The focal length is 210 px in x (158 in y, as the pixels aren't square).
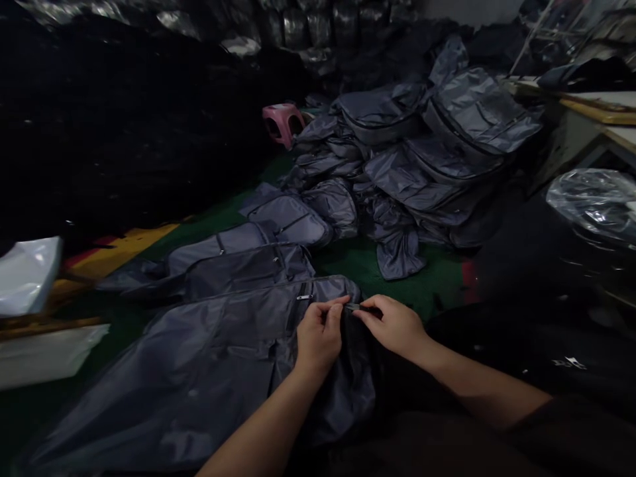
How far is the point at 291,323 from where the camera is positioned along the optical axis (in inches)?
15.28

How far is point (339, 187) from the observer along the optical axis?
115.9 cm

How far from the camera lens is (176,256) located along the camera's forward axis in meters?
1.202

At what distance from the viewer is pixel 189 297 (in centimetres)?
92.5

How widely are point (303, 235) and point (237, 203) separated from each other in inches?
25.89

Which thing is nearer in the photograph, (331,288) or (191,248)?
(331,288)

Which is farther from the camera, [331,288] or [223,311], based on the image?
[223,311]

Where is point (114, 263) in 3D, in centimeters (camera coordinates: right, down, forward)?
(-107.5, 18.2, 141.3)

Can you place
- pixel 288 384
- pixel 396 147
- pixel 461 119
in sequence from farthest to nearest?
pixel 396 147 → pixel 461 119 → pixel 288 384

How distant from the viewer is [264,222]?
1.250m

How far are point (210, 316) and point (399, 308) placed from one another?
0.401 meters

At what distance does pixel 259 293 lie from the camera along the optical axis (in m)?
0.492

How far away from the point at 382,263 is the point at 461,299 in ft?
1.418

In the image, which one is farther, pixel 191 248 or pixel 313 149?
pixel 313 149

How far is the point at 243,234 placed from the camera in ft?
3.844

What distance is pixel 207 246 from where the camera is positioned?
1.178 m

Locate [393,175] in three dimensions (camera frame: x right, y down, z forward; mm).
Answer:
(362, -400, 950)

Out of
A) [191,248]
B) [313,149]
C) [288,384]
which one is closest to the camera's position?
[288,384]

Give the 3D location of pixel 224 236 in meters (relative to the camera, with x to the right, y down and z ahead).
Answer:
(-0.459, -0.010, 1.210)

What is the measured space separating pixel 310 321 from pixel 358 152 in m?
1.202

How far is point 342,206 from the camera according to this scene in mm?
1170

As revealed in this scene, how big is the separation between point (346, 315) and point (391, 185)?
0.854m

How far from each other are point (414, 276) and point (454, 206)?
51.1 centimetres
